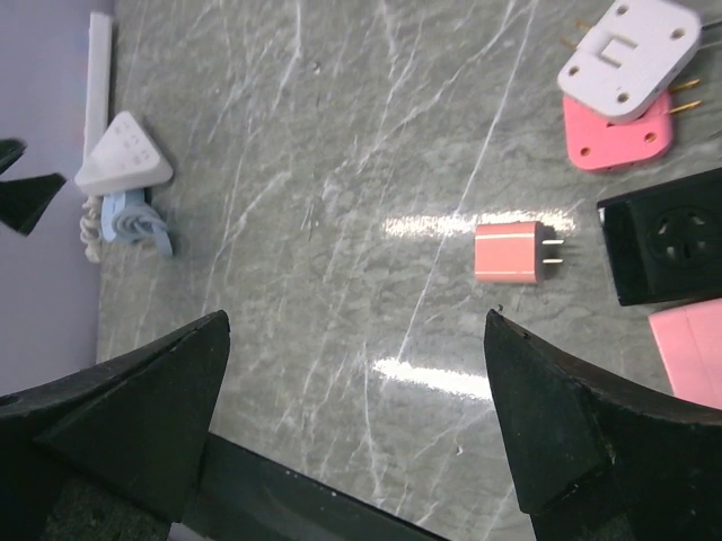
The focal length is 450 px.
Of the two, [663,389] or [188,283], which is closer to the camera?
[663,389]

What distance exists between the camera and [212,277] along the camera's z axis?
55.2cm

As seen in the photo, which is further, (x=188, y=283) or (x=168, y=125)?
(x=168, y=125)

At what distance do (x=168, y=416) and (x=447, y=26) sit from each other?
0.368 meters

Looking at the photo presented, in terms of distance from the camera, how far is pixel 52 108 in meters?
0.736

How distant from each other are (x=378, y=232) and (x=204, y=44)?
39.4 centimetres

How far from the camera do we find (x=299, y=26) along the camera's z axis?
1.550 feet

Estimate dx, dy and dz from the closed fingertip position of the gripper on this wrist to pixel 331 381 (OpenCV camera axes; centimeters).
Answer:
(-3.2, 9.1, 27.9)

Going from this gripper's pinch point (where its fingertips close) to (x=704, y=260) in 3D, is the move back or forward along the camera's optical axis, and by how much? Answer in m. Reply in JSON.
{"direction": "forward", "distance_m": 0.060}

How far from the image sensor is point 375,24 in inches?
16.14

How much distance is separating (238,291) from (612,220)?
15.98 inches

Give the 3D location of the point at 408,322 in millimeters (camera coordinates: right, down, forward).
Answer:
(33, 46, 377)

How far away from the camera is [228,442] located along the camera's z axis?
0.521 meters

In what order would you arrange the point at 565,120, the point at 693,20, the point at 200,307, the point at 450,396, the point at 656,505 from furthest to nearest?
the point at 200,307 → the point at 450,396 → the point at 565,120 → the point at 693,20 → the point at 656,505

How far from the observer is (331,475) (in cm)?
42.4

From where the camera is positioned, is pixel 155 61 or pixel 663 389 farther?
pixel 155 61

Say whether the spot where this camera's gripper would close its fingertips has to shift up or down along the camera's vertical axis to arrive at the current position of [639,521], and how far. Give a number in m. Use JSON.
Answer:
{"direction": "down", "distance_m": 0.019}

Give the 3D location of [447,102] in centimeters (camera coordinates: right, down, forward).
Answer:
(6.4, -13.6, 36.2)

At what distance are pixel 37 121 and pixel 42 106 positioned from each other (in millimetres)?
27

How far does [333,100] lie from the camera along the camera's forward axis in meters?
0.439

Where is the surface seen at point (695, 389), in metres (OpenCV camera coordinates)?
(0.155, 0.058, 0.209)

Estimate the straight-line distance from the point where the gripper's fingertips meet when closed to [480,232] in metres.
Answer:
0.188

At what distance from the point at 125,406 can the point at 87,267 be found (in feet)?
2.705

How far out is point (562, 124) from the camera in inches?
12.08

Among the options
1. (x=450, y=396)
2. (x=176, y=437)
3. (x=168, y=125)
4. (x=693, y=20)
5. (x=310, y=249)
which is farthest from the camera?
(x=168, y=125)

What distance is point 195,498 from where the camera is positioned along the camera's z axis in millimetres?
552

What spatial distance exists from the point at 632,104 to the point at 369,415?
31.0 cm
